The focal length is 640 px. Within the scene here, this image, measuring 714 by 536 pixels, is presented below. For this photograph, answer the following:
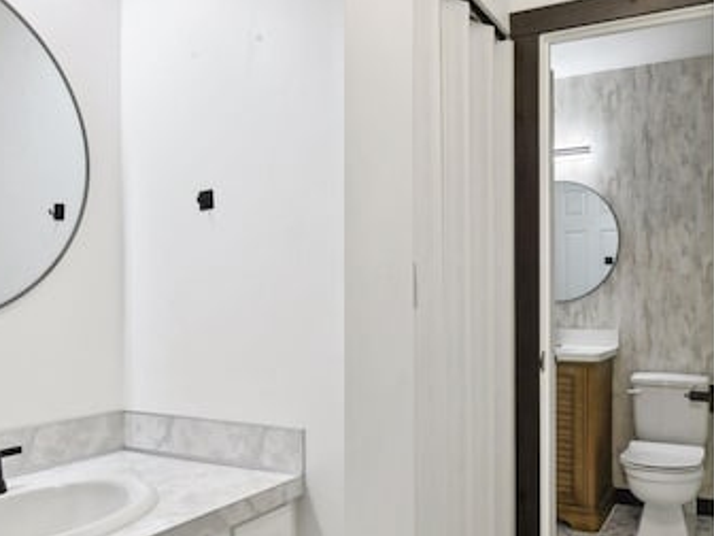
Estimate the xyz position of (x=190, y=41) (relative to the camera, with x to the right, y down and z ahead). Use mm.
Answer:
(-429, -588, 1763)

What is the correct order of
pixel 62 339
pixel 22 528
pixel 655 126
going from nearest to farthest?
pixel 22 528 → pixel 62 339 → pixel 655 126

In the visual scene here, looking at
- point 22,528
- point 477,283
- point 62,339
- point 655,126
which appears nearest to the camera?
point 22,528

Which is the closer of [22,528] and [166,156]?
[22,528]

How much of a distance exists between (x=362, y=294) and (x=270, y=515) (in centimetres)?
54

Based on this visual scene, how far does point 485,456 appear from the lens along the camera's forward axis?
7.33 ft

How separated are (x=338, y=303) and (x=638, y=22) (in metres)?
1.70

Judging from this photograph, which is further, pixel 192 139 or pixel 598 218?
pixel 598 218

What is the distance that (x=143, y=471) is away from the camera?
158 centimetres

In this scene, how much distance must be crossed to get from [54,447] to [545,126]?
6.49 feet

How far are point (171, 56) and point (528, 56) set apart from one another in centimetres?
138

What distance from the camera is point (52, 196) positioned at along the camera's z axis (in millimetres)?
1719

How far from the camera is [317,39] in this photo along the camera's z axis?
1.54 meters

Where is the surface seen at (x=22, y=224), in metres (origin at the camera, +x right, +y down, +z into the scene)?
(-0.82, -0.10, 1.66)

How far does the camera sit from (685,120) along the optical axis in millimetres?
3567

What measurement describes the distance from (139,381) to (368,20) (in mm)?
1133

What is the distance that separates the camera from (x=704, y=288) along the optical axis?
3.40 meters

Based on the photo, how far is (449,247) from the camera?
2086 mm

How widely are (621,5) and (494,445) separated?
1.69 metres

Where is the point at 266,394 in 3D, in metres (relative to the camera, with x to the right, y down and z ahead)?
(-0.22, 0.31, 1.57)

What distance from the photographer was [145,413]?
1782 mm

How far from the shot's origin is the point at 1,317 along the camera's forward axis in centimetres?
159

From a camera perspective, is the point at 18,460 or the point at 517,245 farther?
the point at 517,245
